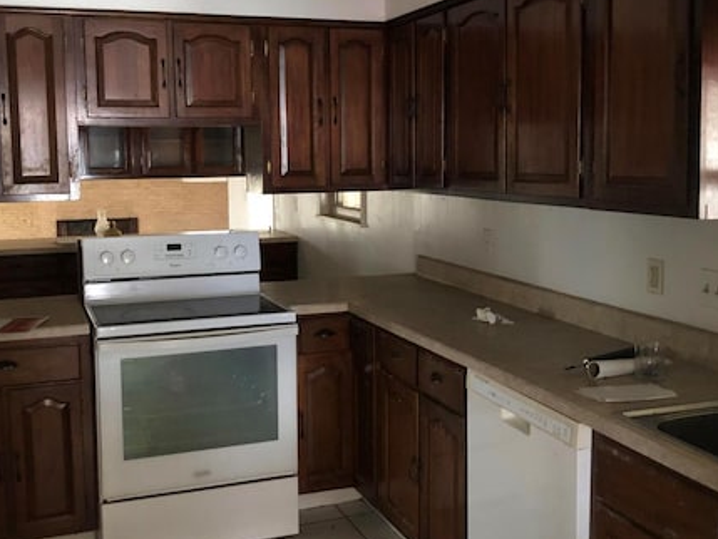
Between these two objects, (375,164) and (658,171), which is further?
(375,164)

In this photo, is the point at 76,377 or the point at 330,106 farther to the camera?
the point at 330,106

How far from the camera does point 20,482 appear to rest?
3.24m

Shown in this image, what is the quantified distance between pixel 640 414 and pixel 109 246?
2356mm

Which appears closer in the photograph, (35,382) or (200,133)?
(35,382)

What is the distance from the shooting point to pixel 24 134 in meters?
3.46

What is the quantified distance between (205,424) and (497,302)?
1.27 meters

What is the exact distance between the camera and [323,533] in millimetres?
3434

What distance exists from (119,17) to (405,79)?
1.27m

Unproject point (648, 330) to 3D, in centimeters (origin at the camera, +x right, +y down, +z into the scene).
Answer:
(91, 19, 264)

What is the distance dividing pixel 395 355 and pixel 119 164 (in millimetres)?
1589

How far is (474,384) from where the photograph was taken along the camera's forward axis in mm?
2554

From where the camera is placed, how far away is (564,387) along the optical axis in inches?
87.4

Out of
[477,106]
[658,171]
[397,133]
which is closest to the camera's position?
[658,171]

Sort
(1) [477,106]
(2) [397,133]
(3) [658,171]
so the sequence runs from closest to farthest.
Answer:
1. (3) [658,171]
2. (1) [477,106]
3. (2) [397,133]

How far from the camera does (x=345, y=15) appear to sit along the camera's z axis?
392 centimetres

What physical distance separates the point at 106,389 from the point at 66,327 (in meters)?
0.29

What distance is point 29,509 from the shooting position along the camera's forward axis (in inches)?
128

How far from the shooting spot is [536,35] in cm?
272

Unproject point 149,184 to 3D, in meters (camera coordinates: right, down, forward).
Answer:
(-2.52, -1.02, 10.10)

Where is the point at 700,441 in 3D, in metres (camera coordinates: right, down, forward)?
(0.82, 0.41, 2.03)

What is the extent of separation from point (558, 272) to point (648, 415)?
1.15m

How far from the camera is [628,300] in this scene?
2.75 metres
